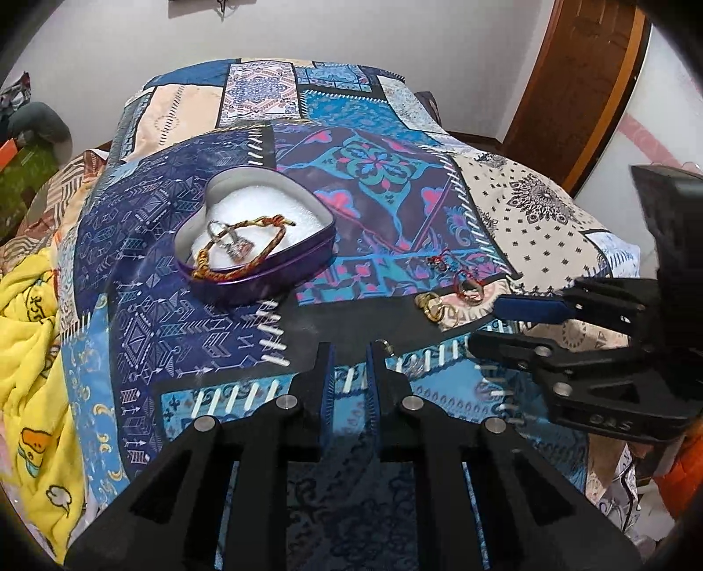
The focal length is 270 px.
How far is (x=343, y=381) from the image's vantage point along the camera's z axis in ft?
0.434

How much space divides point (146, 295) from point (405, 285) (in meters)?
0.178

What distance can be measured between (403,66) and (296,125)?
4.736ft

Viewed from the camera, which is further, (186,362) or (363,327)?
(363,327)

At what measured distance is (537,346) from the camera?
0.110 meters

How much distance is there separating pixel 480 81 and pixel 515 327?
77.39 inches

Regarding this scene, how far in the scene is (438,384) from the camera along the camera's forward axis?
0.463 feet

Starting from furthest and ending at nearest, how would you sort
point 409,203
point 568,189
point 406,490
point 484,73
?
point 484,73, point 568,189, point 409,203, point 406,490

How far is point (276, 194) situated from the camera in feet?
0.589

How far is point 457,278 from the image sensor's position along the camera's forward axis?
0.199 meters

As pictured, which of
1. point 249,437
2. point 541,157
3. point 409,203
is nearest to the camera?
point 249,437

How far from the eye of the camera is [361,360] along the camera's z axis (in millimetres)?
142

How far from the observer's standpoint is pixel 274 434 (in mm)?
62

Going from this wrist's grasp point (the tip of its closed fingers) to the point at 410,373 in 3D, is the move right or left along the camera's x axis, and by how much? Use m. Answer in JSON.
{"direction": "right", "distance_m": 0.032}

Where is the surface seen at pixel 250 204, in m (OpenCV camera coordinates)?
(-0.072, -0.055, 0.174)

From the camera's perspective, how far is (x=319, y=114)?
47.5cm

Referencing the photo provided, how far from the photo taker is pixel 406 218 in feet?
0.730

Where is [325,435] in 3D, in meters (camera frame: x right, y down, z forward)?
(-0.008, 0.044, 0.069)

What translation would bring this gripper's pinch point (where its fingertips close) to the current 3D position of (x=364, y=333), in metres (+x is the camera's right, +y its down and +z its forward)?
(0.006, -0.006, 0.024)

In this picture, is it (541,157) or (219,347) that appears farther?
(541,157)

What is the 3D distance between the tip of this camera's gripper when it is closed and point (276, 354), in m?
0.040

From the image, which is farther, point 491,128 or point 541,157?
point 491,128

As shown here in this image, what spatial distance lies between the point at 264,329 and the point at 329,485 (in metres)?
0.089

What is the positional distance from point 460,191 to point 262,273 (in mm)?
220

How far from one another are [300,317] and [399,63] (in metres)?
1.627

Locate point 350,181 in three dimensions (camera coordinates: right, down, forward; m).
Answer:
(-0.002, -0.087, 0.220)

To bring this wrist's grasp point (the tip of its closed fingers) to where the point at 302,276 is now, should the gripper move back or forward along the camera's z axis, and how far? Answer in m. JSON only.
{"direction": "forward", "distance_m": 0.035}
